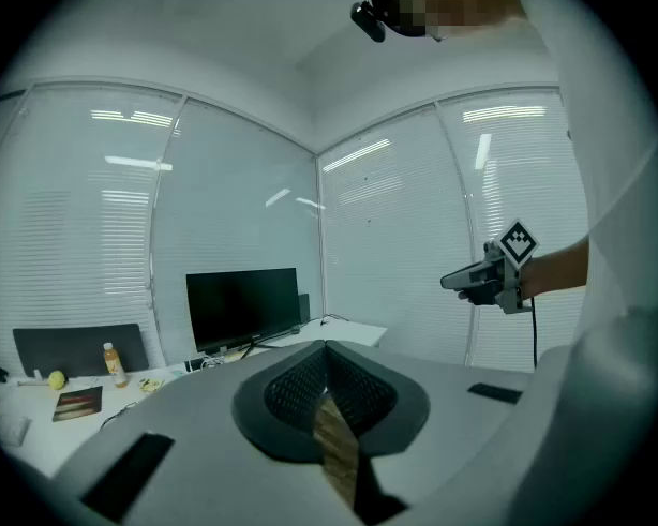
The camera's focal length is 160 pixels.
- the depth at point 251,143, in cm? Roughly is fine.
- ~98 cm
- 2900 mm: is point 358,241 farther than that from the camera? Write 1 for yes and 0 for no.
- 0
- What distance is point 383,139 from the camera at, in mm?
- ~1091 mm
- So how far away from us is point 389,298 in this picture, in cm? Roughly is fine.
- ~112 cm
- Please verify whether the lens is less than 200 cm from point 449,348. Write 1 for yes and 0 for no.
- 1
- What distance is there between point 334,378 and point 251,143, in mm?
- ~1449 mm
